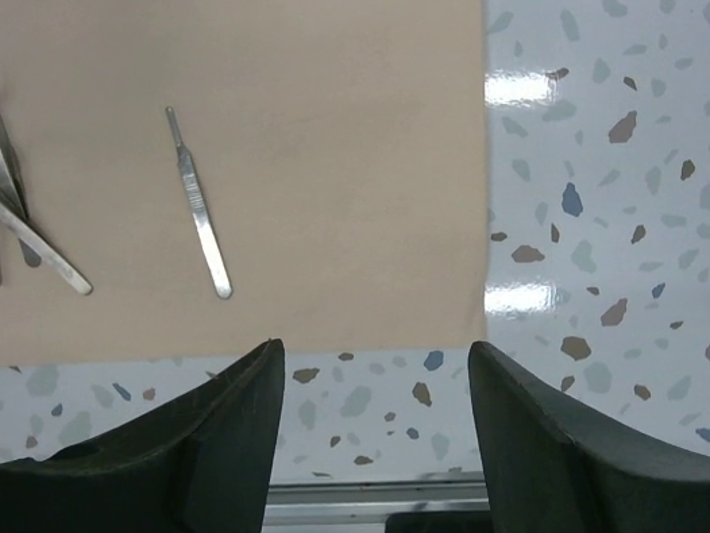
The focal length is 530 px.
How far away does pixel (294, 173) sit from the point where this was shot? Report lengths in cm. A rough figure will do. 34
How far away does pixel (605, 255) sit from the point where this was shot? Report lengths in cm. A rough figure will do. 34
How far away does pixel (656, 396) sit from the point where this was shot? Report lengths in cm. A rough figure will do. 35
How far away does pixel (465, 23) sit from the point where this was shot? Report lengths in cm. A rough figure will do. 32
